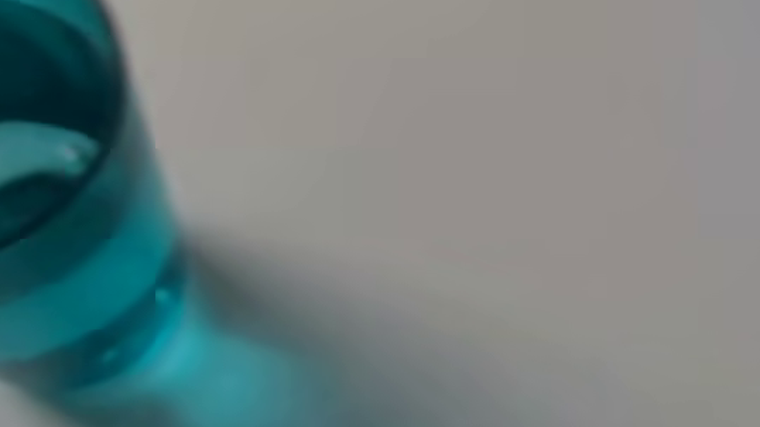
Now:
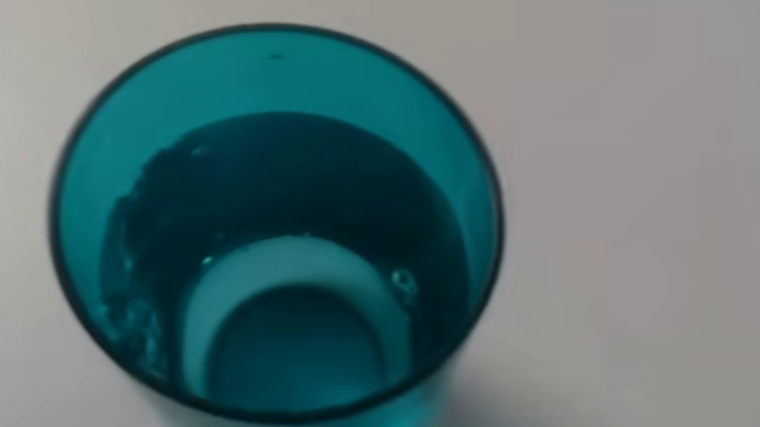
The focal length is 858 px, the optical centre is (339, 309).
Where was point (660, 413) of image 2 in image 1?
[439, 260]
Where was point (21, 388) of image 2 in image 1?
out of view
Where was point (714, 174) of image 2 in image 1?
[483, 33]
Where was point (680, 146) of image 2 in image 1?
[450, 8]
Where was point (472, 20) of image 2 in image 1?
out of view
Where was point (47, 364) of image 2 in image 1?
out of view
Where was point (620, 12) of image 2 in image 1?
out of view
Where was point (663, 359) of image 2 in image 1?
[441, 211]
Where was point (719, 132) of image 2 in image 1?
out of view
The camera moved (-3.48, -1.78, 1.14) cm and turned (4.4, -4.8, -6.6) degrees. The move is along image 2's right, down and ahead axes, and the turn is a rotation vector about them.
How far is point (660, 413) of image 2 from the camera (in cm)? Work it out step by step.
Same point in image 1: (439, 260)
Lens distortion: small
With the camera's turn undone = (439, 260) rotated by (-4.4, 4.8, 6.6) degrees = (514, 342)
Parallax in x = 514 - 660 = -146 px
Pixels from centre = 514 - 339 = 175 px
Depth = (focal length * move right - pixels from centre * move ahead) / parallax = (858 * (-3.48) - 175 * 1.14) / (-146) = (-2985.84 - 199.5) / (-146) = -3185.34 / (-146) = 21.8 cm
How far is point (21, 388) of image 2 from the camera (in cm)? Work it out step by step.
Same point in image 1: out of view, so can't triangulate
Depth by eye ~ 22.1 cm
